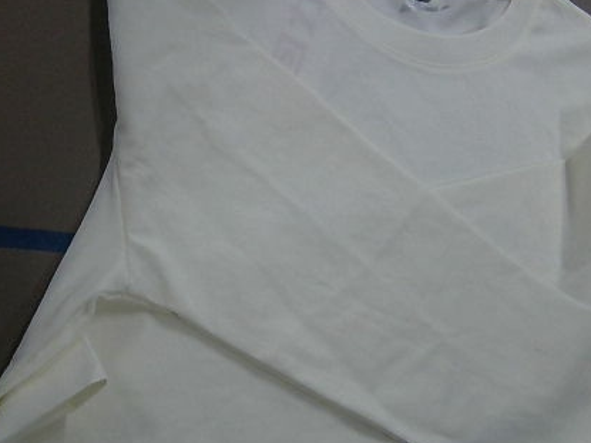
> I need to know: is the crossed sleeves at (393, 264) over 20 cm from the camera? Answer yes or no.
Yes
> Camera-wise, the point at (67, 20) or the point at (319, 32), which is closer? Answer in a sentence.
Looking at the point at (67, 20) and the point at (319, 32), the camera sits closer to the point at (67, 20).
> So how far away from us is the point at (389, 218) in this picture? Answer in a sentence.
The point at (389, 218) has a depth from the camera of 39.0 cm.
> Quick check: how far is the crossed sleeves at (393, 264) from the point at (486, 175)? Answer in a sentence.
The segment joining the crossed sleeves at (393, 264) and the point at (486, 175) has a length of 9.8 cm.
> Report the depth value at the point at (281, 167). Answer in a sentence.
The camera sees the point at (281, 167) at a depth of 37.2 cm.
> Estimate how far the point at (319, 32) lies from the point at (67, 20) in the physical scene. Answer in a sentence.
The actual distance between the point at (67, 20) and the point at (319, 32) is close to 14.8 cm.
> Which is the more distant of the point at (486, 175) and the point at (389, 334)? Answer in a sentence.
Between the point at (389, 334) and the point at (486, 175), the one that lies farther from the camera is the point at (486, 175).
